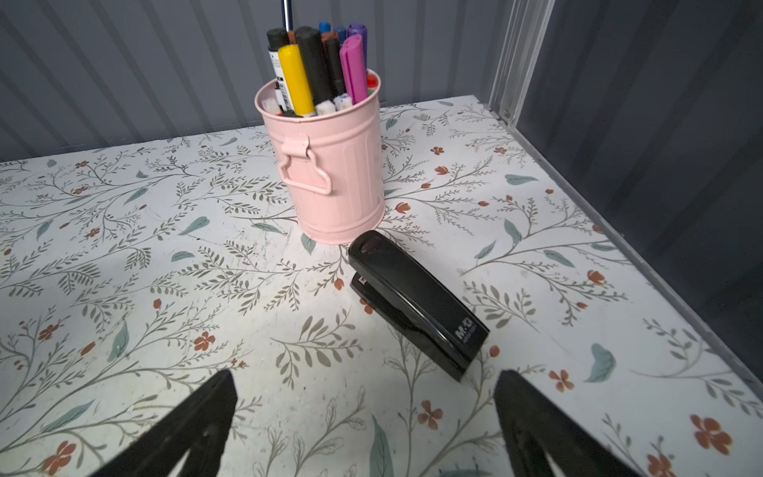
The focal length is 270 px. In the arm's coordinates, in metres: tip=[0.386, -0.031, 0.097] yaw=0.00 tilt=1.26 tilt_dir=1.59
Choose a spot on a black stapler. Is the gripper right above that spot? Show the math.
Black stapler: at (417, 301)
Where the gripper would land: (379, 439)
Error right in the image ≈ 0.024 m
Error up in the image ≈ 0.055 m
Image right, in the arm's axes = (cos(yaw), sin(yaw)) = (cos(0.00), sin(0.00)) = (1.000, 0.000)
Image up, in the arm's axes = (-sin(yaw), cos(yaw)) = (0.000, 1.000)
Move = error right · image right + error up · image up = 0.024 · (1.000, 0.000) + 0.055 · (0.000, 1.000) = (0.024, 0.055) m
Goal = tip + move = (0.386, -0.031) + (0.024, 0.055) = (0.410, 0.024) m
Length of the move = √(0.024² + 0.055²) = 0.060 m
Lined up (within 0.02 m)? 0.060 ≥ 0.02, so no
